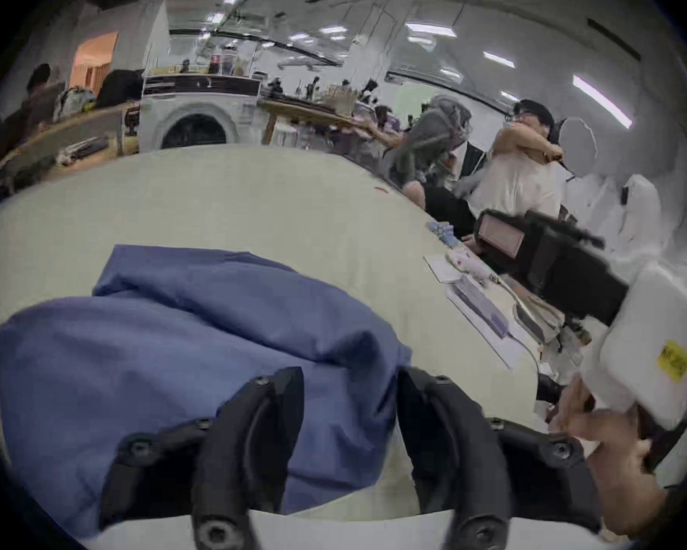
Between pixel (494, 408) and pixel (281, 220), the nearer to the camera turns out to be pixel (494, 408).
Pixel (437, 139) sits 1017 mm from the camera.
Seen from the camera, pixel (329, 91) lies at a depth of 1101 mm.
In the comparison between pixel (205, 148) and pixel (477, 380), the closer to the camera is pixel (477, 380).
